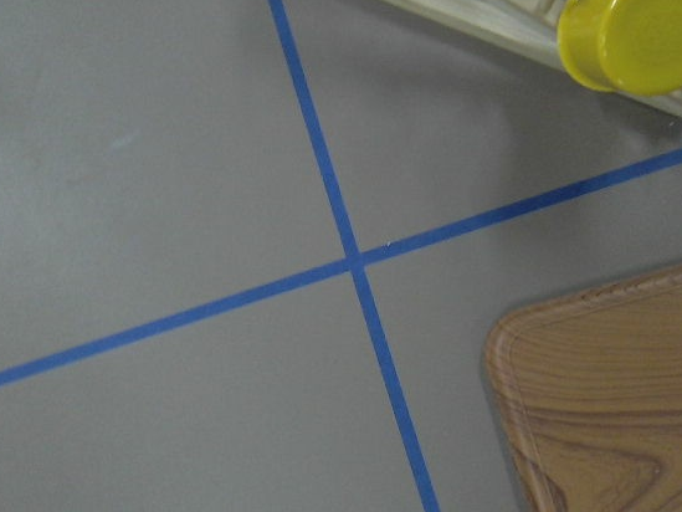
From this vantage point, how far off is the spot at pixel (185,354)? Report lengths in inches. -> 16.7 inches
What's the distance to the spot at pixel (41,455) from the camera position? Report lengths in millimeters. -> 429 millimeters
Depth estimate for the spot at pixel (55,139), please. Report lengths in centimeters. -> 45.9 centimeters
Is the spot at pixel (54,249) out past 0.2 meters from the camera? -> yes
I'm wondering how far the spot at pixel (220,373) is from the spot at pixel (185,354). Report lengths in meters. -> 0.028 meters
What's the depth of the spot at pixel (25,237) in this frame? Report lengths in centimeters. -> 45.3 centimeters
